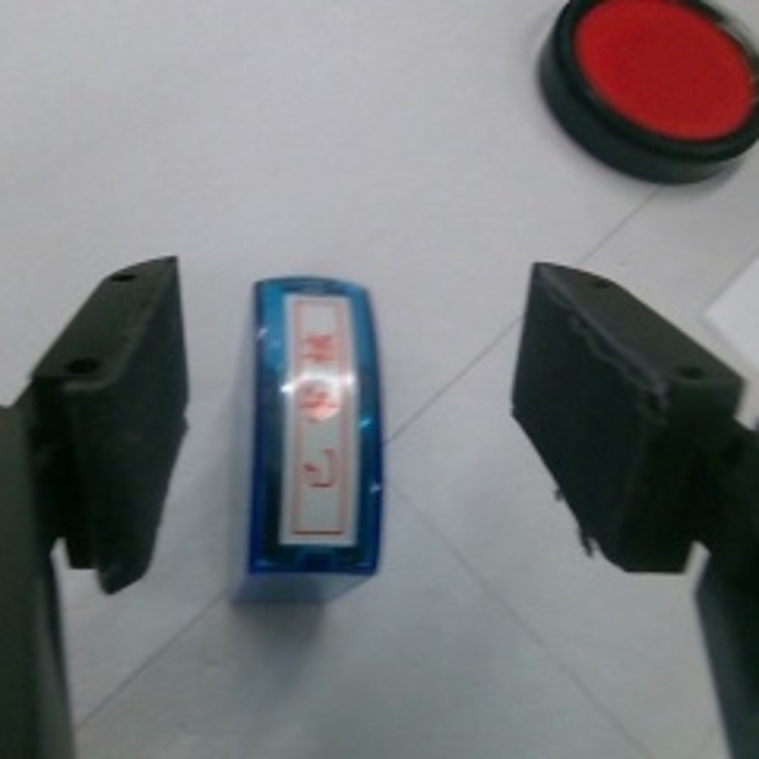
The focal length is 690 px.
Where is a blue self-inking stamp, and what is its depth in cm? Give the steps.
Position in the image: (314, 526)
Edges: (251, 438), (380, 446)
Span in pixels = sqrt((380 - 251)^2 + (446 - 438)^2) = 129 px
Real span ≈ 1.9 cm
Depth = focal length * real span / span in pixels = 690 * 1.9 / 129 = 10.2 cm
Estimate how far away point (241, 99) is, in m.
0.190
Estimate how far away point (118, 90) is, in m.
0.186
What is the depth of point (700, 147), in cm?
19.1
